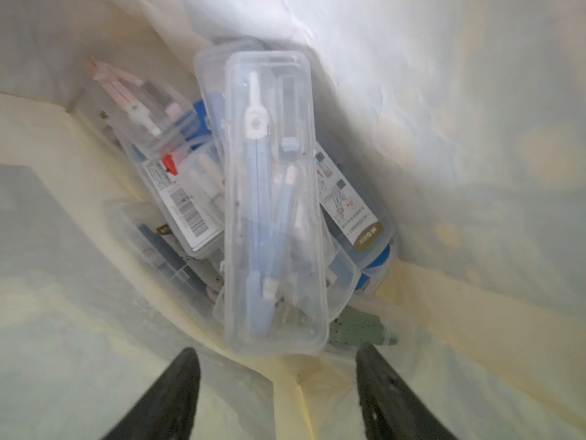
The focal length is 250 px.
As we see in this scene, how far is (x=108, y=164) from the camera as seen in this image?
0.207 m

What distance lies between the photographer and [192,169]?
16.9 cm

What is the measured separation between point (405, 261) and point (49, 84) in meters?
0.306

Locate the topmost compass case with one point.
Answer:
(274, 206)

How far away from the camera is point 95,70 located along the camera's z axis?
0.633ft

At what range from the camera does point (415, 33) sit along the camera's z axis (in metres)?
0.087

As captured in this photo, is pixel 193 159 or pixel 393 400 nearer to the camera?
pixel 393 400

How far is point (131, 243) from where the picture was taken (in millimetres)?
176

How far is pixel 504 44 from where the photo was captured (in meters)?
0.067

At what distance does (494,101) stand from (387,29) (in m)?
0.046

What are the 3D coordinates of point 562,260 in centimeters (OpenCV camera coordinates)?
(8.3, 1.2, 8.2)

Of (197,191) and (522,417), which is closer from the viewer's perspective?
(522,417)

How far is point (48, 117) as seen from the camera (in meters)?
0.182

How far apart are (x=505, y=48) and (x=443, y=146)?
0.038 meters

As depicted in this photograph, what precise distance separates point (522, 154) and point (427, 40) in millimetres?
45

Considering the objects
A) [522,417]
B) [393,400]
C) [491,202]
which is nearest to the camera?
[393,400]

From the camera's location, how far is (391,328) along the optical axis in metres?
0.183

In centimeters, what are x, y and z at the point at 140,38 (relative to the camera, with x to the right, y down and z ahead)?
(-13.5, -14.9, 20.7)
